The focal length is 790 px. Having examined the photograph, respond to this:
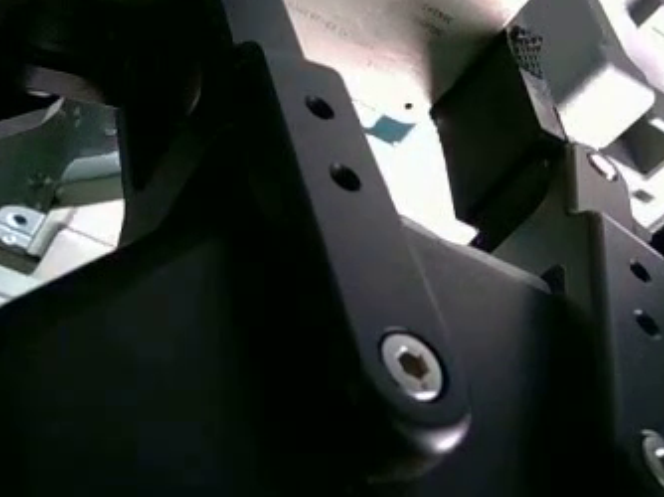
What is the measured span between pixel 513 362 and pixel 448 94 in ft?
0.271

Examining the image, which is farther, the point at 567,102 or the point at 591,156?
the point at 567,102

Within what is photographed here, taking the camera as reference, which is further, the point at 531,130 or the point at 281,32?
the point at 531,130

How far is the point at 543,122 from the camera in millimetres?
132

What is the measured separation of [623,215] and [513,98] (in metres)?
0.032

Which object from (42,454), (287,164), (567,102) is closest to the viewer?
(42,454)

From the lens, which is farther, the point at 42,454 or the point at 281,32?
the point at 281,32

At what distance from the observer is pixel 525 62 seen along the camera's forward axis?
0.143 m

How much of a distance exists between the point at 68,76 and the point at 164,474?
6.7 centimetres

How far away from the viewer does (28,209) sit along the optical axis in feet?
0.917

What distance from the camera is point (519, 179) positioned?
13.5 cm

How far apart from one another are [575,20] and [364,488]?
264mm

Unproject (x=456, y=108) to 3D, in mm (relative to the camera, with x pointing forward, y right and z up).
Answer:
(156, 25, 28)

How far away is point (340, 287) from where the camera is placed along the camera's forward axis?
2.82 inches

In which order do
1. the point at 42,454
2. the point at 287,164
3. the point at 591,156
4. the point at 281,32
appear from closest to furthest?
the point at 42,454 → the point at 287,164 → the point at 281,32 → the point at 591,156

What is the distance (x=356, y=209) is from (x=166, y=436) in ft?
0.096

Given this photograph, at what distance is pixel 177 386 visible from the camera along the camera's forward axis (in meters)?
0.068

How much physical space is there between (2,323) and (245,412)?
0.84 inches

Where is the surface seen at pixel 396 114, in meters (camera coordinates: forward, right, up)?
(0.162, 0.013, 0.028)

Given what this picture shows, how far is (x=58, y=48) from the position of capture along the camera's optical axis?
4.16 inches

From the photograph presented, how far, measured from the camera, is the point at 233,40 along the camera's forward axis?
0.315ft

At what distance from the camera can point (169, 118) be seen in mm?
111

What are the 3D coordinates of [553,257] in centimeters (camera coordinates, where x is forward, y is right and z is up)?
(11.1, 3.1, -0.1)
